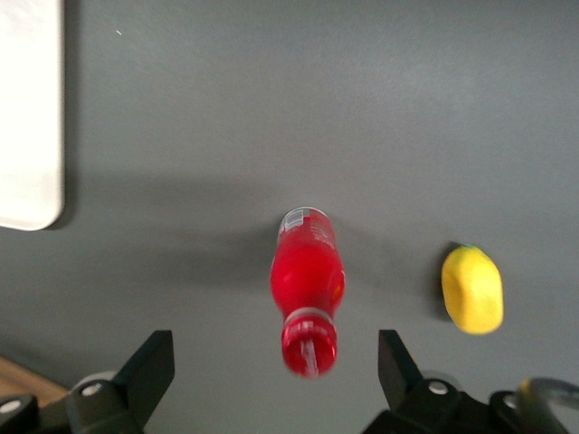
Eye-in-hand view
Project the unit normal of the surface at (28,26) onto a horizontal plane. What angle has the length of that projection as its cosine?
89°
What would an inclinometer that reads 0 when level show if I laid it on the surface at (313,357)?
10°
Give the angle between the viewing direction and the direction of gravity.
15°
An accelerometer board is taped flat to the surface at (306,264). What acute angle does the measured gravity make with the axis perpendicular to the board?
69°
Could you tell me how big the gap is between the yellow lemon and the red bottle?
11.9 centimetres
